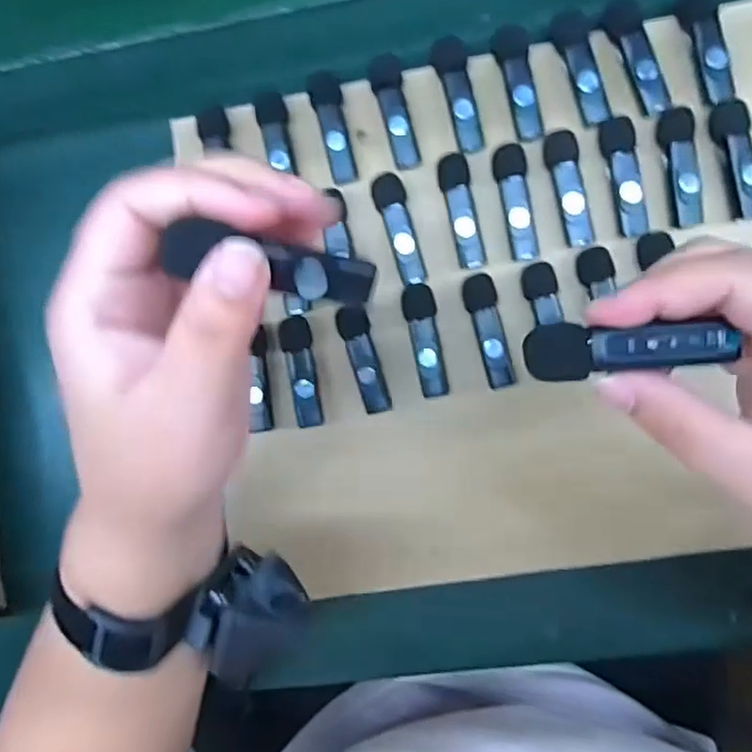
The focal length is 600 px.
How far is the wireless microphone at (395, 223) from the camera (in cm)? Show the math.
Edge pixels: (382, 174), (418, 284)
True span across the view ~ 6.7 cm
Span in the image = sqrt((418 - 382)**2 + (284 - 174)**2) = 116 px
Distance from the camera = focal length * true span / span in the image = 600 * 6.7 / 116 = 34.7 cm
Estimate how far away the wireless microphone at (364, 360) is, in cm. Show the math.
Edge pixels: (348, 307), (377, 413)
True span across the view ~ 6.5 cm
Span in the image = sqrt((377 - 348)**2 + (413 - 307)**2) = 110 px
Distance from the camera = focal length * true span / span in the image = 600 * 6.5 / 110 = 35.5 cm
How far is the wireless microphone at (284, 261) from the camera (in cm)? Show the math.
Edge pixels: (159, 243), (375, 283)
True span across the view ~ 6.4 cm
Span in the image = sqrt((375 - 159)**2 + (283 - 243)**2) = 220 px
Distance from the camera = focal length * true span / span in the image = 600 * 6.4 / 220 = 17.5 cm
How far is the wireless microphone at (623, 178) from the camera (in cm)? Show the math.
Edge pixels: (613, 117), (632, 238)
True span across the view ~ 6.7 cm
Span in the image = sqrt((632 - 613)**2 + (238 - 117)**2) = 122 px
Distance from the camera = focal length * true span / span in the image = 600 * 6.7 / 122 = 33.0 cm
